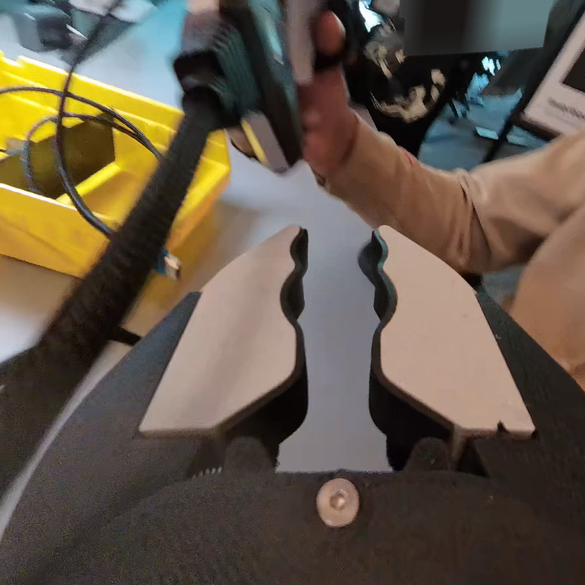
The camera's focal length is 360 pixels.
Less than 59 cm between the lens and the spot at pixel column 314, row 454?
Yes.
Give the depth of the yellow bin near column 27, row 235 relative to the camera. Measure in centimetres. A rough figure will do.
Estimated at 34 cm.
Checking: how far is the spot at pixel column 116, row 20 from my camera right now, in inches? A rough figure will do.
34 in, roughly.
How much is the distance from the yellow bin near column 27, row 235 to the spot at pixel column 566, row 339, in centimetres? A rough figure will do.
Just about 50 cm.
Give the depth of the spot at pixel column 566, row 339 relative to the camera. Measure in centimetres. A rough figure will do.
About 32 cm from the camera.
